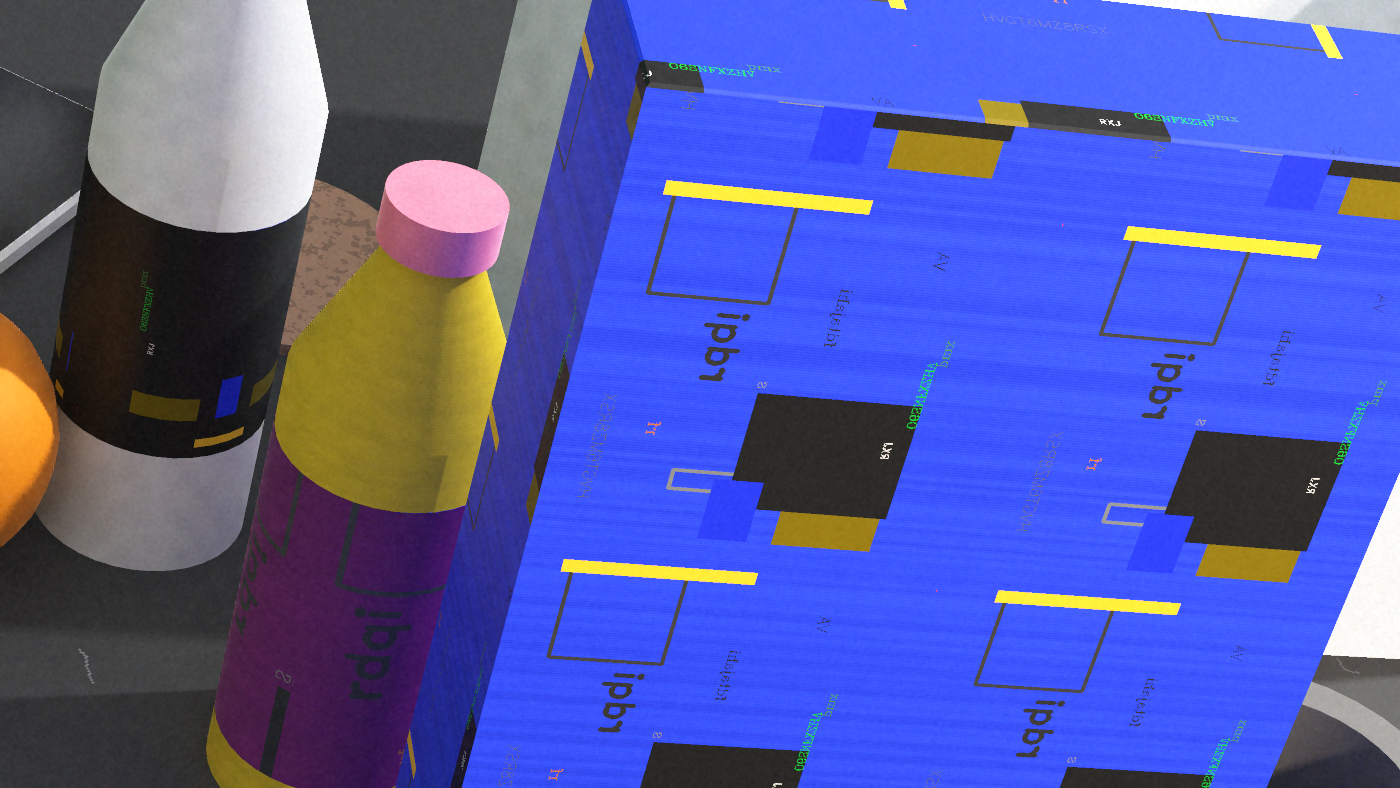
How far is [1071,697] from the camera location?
910mm

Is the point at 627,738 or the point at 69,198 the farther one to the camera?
the point at 69,198

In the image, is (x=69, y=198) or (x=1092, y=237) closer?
(x=1092, y=237)

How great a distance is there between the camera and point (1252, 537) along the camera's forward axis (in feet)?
2.914

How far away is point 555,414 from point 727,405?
1.44 inches

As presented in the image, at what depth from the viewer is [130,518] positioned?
107.4 cm

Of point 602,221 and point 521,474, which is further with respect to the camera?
point 521,474

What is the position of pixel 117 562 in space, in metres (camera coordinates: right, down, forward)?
(-0.160, 0.046, 1.083)

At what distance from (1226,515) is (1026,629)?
0.172 feet

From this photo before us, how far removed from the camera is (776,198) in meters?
0.808

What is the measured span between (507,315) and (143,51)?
0.226 meters

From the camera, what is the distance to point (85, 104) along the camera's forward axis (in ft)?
4.142

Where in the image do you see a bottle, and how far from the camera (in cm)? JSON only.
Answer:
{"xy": [364, 497], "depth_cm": 95.2}

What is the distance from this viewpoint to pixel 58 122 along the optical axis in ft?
4.055

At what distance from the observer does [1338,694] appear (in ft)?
3.559

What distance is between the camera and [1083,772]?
0.925 metres

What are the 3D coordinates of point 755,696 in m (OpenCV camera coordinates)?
(0.013, 0.068, 0.893)
